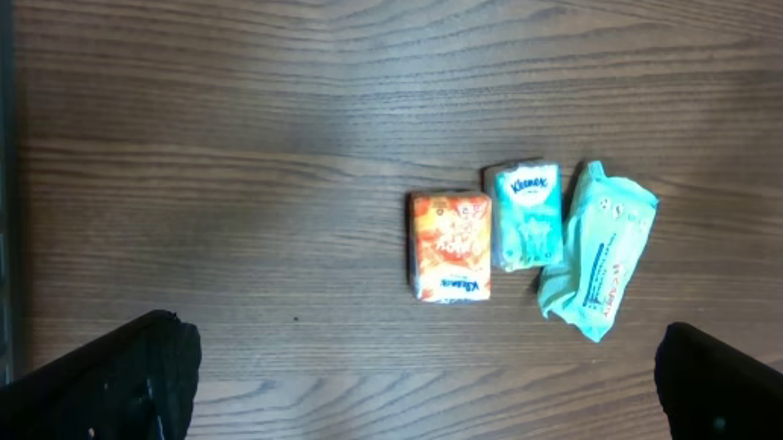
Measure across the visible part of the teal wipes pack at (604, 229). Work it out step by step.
Physical span ≈ 11.7 cm
Edges: (568, 322), (625, 179)
Apparent span = √((625 − 568)² + (322 − 179)²) = 154 px
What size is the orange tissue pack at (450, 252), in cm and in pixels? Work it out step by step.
Physical span ≈ 7.6 cm
Edges: (450, 193), (450, 301)
Apparent span = 301 − 193 = 108 px
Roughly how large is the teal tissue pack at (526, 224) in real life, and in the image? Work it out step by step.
Physical span ≈ 7.4 cm
Edges: (520, 163), (531, 265)
Apparent span = √((531 − 520)² + (265 − 163)²) = 103 px
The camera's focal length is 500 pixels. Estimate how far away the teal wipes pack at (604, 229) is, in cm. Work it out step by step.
Depth = focal length × physical span / apparent span = 500 × 11.7 / 154 = 38.0 cm
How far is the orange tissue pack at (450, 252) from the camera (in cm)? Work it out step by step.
Depth = focal length × physical span / apparent span = 500 × 7.6 / 108 = 35.2 cm
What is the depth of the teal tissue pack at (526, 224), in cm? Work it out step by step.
Depth = focal length × physical span / apparent span = 500 × 7.4 / 103 = 35.9 cm
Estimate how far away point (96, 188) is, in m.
0.298
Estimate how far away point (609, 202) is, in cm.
36.7
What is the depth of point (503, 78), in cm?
35.6
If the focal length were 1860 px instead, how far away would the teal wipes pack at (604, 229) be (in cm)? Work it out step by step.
Depth = focal length × physical span / apparent span = 1860 × 11.7 / 154 = 141.3 cm
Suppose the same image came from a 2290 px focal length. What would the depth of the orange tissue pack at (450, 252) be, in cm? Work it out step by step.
Depth = focal length × physical span / apparent span = 2290 × 7.6 / 108 = 161.1 cm
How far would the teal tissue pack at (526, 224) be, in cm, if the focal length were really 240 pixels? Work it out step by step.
Depth = focal length × physical span / apparent span = 240 × 7.4 / 103 = 17.2 cm
